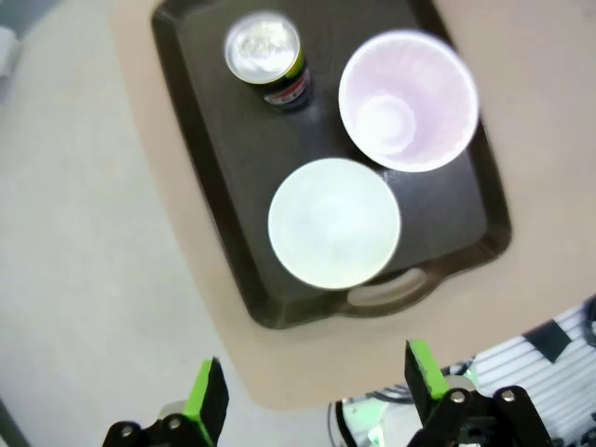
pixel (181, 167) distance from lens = 34.7 cm
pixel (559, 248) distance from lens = 31.6 cm
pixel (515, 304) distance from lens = 33.3 cm
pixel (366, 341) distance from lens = 35.8 cm
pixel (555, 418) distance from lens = 49.7 cm
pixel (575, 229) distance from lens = 31.0 cm
